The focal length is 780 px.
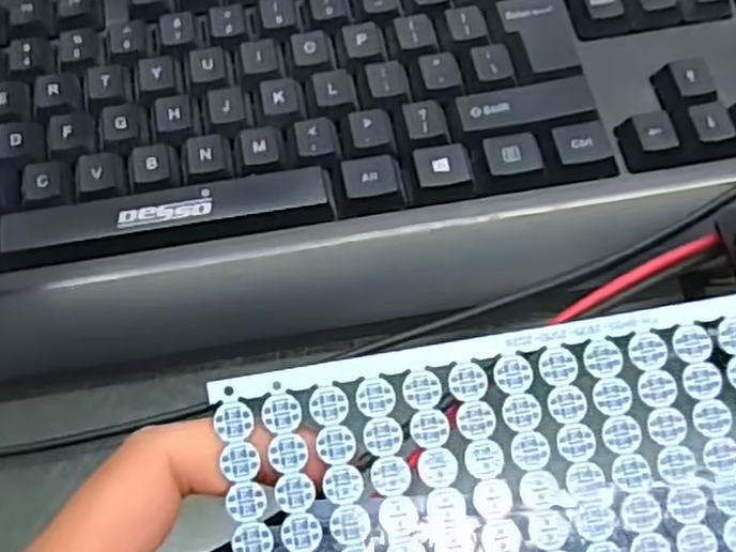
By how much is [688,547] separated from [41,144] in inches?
9.13

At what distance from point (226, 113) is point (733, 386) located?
18.0 centimetres

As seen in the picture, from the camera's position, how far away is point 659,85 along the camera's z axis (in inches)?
11.42

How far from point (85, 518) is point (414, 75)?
195 mm

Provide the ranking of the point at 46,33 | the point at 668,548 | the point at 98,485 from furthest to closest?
the point at 46,33 > the point at 668,548 > the point at 98,485

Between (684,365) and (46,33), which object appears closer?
(684,365)

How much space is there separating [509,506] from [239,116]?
0.549 feet

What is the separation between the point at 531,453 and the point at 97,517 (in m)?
0.09

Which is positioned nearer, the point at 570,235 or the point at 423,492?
the point at 423,492

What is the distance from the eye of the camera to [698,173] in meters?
0.28

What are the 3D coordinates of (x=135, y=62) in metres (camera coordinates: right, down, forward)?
(-0.087, -0.079, 0.283)

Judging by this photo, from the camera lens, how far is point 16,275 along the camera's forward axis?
252 millimetres

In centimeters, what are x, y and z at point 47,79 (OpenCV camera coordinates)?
(-11.9, -7.3, 27.9)

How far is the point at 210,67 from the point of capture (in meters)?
0.28

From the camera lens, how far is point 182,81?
28.0 centimetres

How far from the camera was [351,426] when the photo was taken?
0.17m

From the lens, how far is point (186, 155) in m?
0.27

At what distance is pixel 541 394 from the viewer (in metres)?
0.17

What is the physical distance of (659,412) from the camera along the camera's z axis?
17.9 centimetres

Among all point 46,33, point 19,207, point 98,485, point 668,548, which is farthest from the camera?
point 46,33

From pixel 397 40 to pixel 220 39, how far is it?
0.07 meters

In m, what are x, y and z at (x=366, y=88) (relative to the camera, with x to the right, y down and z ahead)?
(-0.002, -0.066, 0.281)

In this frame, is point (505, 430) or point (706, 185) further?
point (706, 185)
